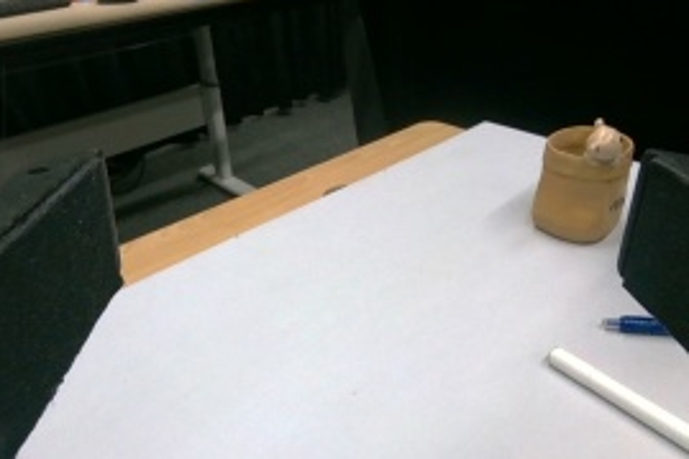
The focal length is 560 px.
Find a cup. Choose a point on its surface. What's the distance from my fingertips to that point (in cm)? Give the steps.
Where the fingertips would meet: at (381, 229), depth ≈ 11.2 cm
Cup: at (585, 183), depth ≈ 45.4 cm
Ahead = object depth - fingertip depth = 45.4 - 11.2 = 34.2 cm
Right of the fingertips ≈ 20.0 cm
Down from the fingertips ≈ -1.8 cm
Distance = sqrt(ahead^2 + right^2 + down^2) = sqrt(34.2^2 + 20.0^2 + (-1.8)^2) = 39.7 cm
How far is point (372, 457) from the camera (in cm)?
30.4
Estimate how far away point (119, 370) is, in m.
0.370
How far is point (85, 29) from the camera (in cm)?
110.8
